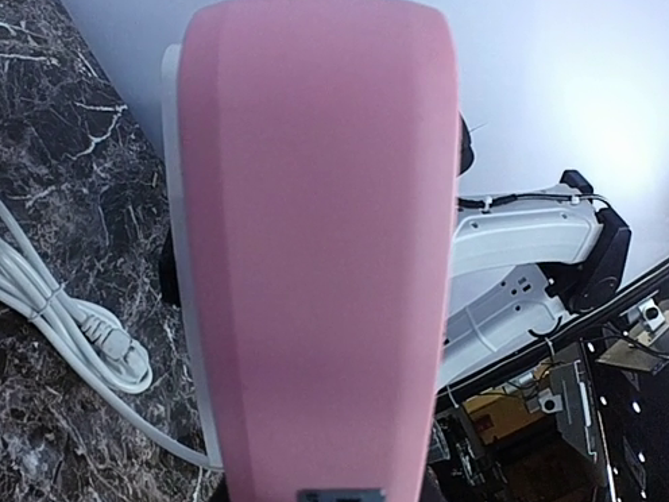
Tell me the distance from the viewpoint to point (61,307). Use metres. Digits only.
0.258
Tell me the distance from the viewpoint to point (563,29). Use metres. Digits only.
0.576
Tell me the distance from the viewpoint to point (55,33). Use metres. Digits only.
0.422
